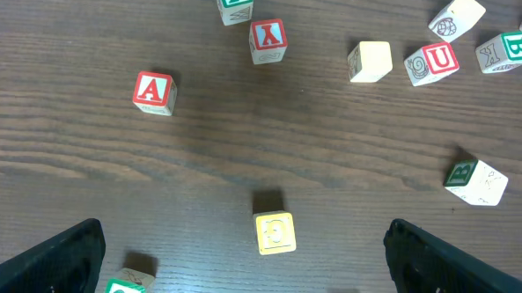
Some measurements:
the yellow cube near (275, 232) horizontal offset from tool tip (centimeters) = right 2.7
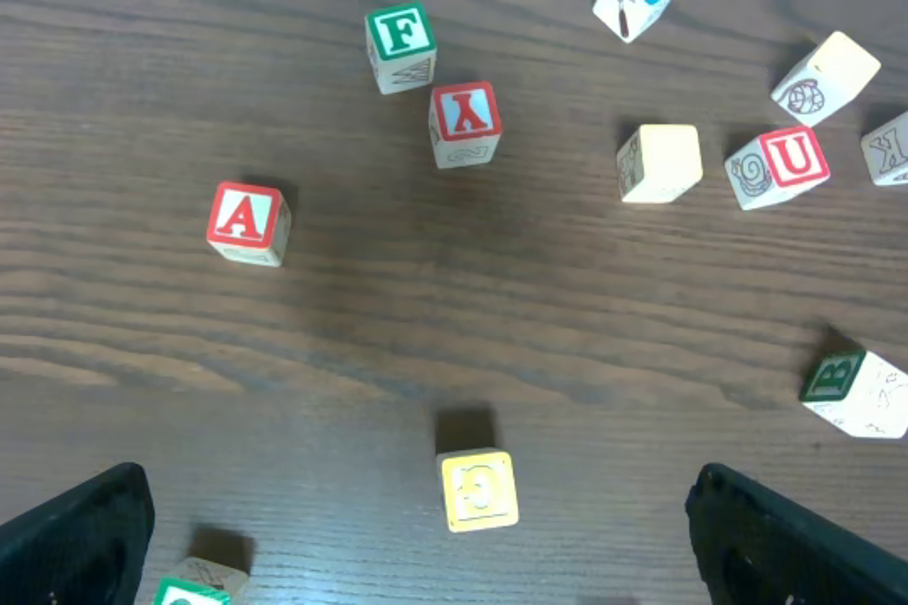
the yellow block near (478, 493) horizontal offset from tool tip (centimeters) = right 2.7
